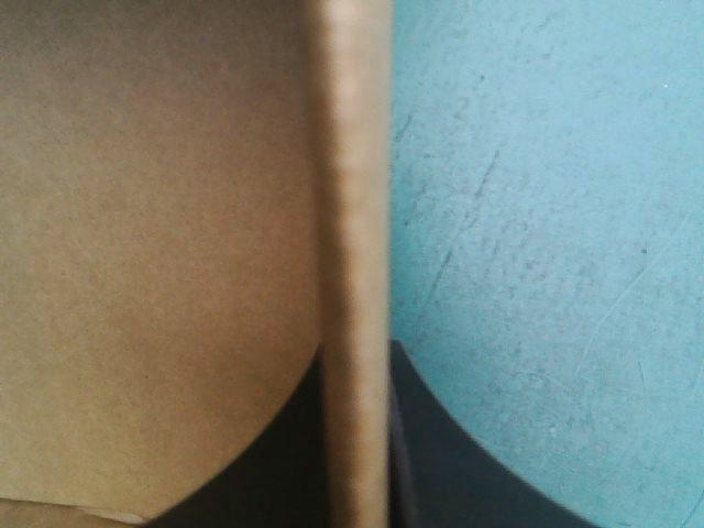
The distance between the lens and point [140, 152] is 15 cm.
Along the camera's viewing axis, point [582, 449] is 25 cm out.
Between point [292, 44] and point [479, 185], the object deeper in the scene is point [479, 185].
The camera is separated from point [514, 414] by 25 cm.
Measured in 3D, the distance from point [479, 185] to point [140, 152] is 17 cm.
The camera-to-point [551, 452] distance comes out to 25 cm.
